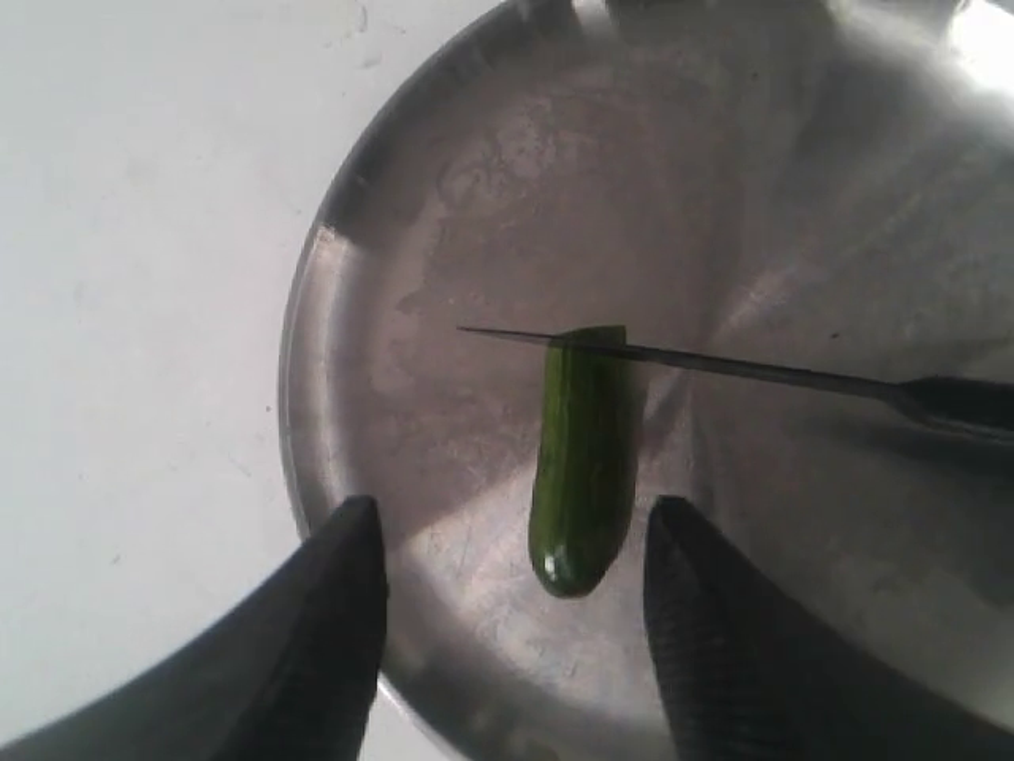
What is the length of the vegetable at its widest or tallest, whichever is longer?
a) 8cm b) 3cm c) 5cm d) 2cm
a

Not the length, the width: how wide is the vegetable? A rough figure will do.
3cm

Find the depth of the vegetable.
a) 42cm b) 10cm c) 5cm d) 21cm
d

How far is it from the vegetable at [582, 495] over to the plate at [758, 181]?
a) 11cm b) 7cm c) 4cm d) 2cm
a

